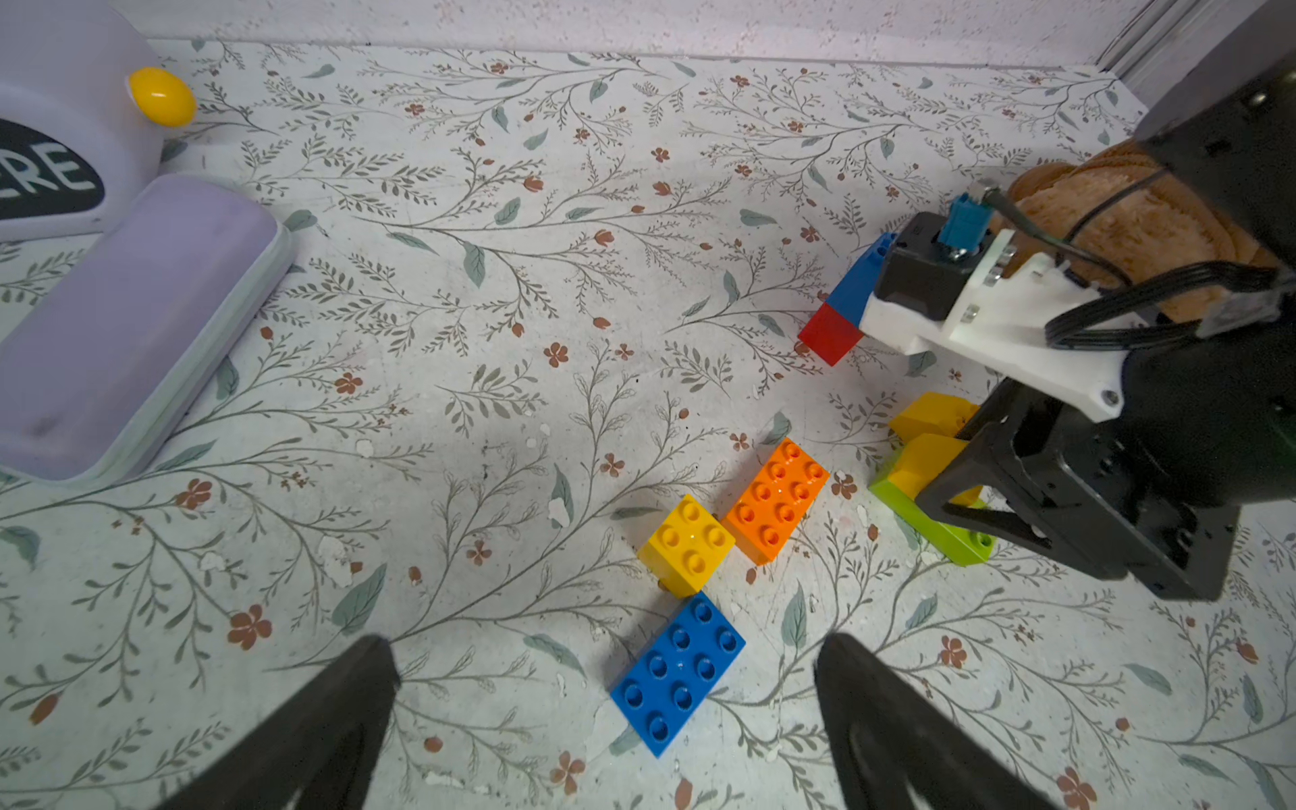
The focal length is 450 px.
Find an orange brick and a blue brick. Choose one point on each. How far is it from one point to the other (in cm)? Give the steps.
Orange brick: at (771, 507), depth ~ 24.8 cm
Blue brick: at (677, 673), depth ~ 21.0 cm
Offset in the image plane ~ 8.5 cm
Depth offset = 24.8 - 21.0 = 3.8 cm
Straight-line distance = sqrt(offset in the image plane**2 + depth offset**2) = sqrt(8.5**2 + 3.8**2) = 9.3 cm
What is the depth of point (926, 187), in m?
0.409
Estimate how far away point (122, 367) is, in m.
0.220
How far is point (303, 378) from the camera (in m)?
0.271
